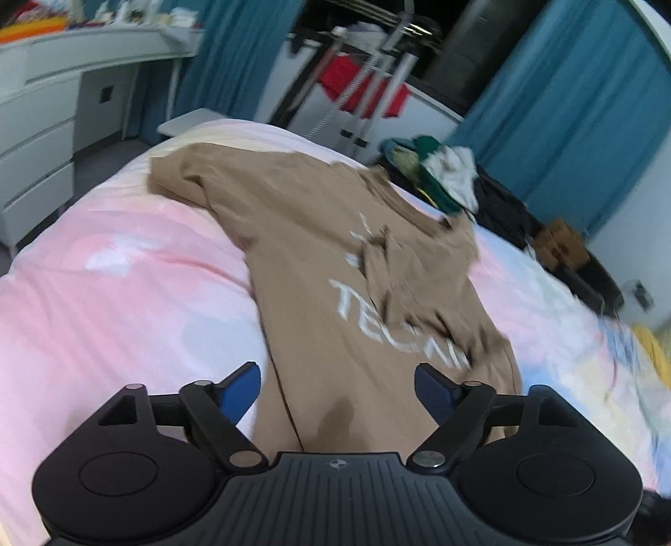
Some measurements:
What's the depth of the spot at pixel (262,284) in this frame in m?
0.28 m
From where this photo was taken, how far away is the spot at pixel (131,98) in m?
1.41 m
For this image, determine the depth of the spot at pixel (202,150). [m]
0.36 m
